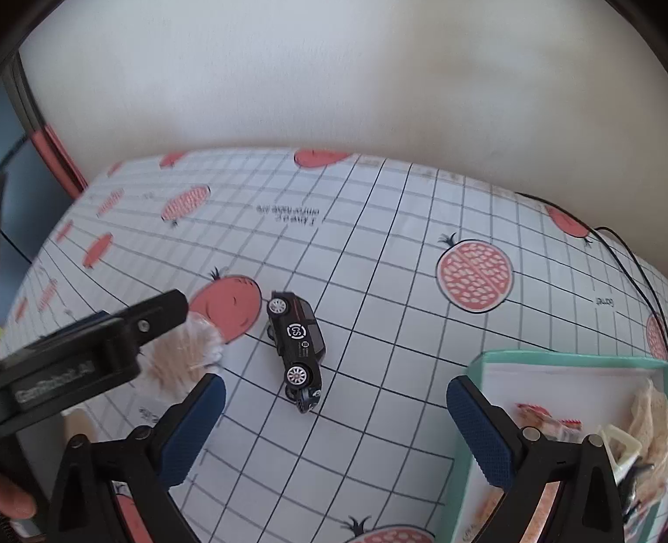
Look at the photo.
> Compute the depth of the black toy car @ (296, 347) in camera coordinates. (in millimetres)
140 millimetres
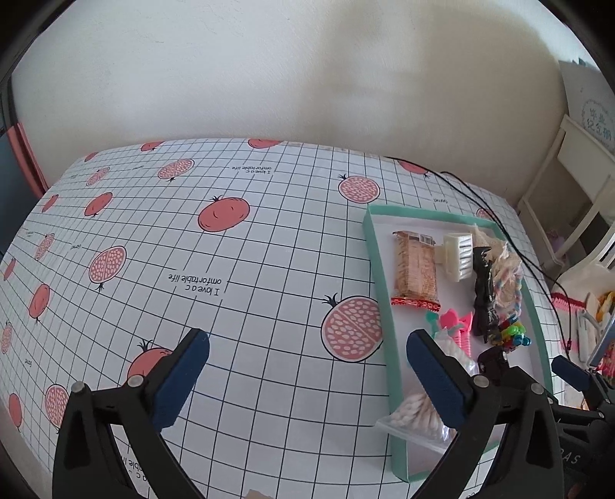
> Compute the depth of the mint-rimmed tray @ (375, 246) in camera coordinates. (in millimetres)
245 millimetres
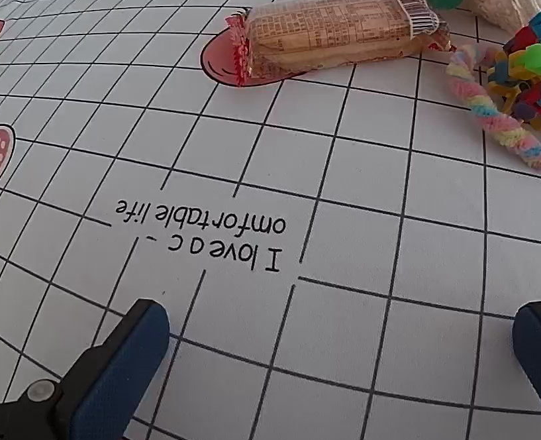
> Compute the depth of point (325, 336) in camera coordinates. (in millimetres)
115 millimetres
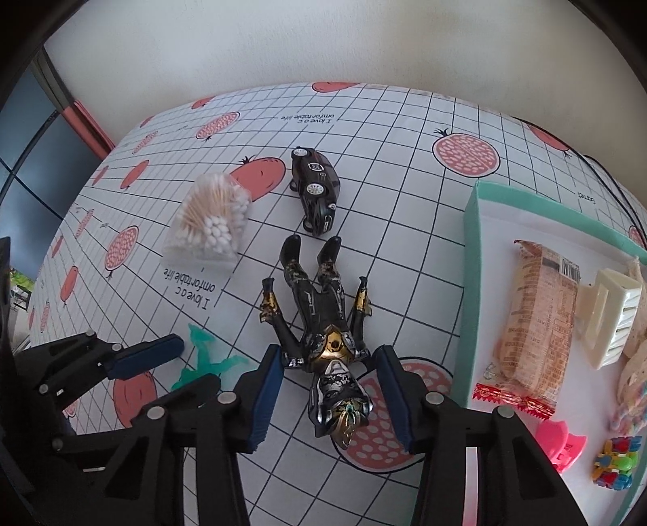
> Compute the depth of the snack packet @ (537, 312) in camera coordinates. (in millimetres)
94 millimetres
